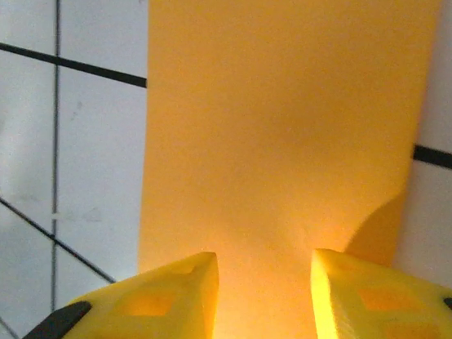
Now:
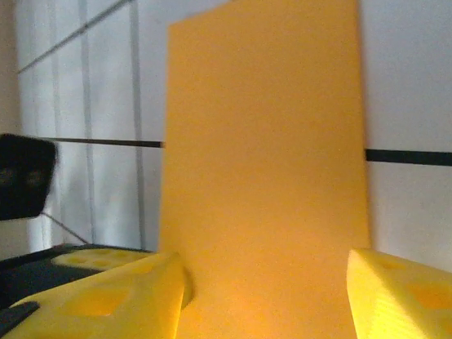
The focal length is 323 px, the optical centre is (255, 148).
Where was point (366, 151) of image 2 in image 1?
[416, 148]
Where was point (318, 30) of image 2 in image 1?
out of view
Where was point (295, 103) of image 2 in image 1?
[324, 61]
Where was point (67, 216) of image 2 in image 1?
out of view
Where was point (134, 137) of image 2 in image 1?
[51, 49]
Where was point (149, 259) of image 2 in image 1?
on the gripper
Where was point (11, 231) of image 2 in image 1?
out of view
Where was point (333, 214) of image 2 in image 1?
[347, 213]
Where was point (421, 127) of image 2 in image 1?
out of view
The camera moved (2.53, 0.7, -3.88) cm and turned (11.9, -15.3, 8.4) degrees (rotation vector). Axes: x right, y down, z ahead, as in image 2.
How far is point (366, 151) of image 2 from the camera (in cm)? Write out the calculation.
Match in image 1: (416, 148)
Lens distortion: small
Without the rotation = (416, 148) rotated by (-11.9, 15.3, -8.4) degrees = (551, 187)
Shift in x = 551 - 366 = 185 px
Pixels from centre = 551 - 255 = 296 px
Depth = (focal length × move right - pixels from centre × move ahead) / shift = (323 × 2.53 - 296 × (-3.88)) / 185 = (817.19 - (-1148.48)) / 185 = 1965.67 / 185 = 10.6 cm
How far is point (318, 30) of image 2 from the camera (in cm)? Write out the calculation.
Match in image 1: out of view, so can't triangulate
Depth ≈ 11.6 cm
